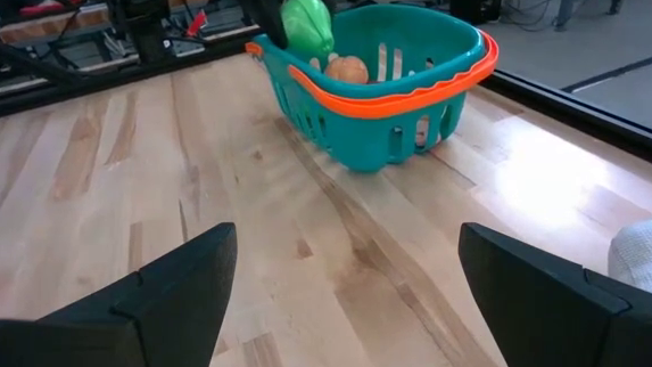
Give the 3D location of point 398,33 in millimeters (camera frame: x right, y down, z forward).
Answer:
(78, -161, 394)

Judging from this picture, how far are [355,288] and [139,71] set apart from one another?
0.588 meters

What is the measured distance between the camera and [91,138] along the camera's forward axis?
0.478 metres

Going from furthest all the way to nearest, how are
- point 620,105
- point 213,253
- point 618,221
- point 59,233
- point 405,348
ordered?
point 620,105
point 59,233
point 618,221
point 405,348
point 213,253

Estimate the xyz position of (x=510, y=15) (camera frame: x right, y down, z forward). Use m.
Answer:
(1.692, -1.541, 3.351)

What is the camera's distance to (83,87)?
622 millimetres

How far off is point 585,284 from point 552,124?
341mm

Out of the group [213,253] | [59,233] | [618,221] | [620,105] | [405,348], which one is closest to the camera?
[213,253]

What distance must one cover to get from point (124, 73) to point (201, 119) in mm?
266

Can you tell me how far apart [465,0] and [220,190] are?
3.652 m

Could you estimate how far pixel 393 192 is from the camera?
31.0 cm

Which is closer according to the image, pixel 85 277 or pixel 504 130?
pixel 85 277

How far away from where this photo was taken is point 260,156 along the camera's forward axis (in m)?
0.384

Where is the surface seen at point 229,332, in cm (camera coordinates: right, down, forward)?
(-5.8, 9.0, 22.5)

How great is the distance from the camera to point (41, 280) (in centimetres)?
28.2

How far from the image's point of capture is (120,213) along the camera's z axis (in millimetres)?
337

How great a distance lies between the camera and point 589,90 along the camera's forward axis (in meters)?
2.106

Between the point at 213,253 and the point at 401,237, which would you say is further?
the point at 401,237

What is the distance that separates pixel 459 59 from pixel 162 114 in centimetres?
40.3

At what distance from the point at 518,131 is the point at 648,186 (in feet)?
0.363

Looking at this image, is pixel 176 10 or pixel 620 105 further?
pixel 620 105

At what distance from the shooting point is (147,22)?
604mm

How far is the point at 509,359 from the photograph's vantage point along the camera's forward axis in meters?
0.094
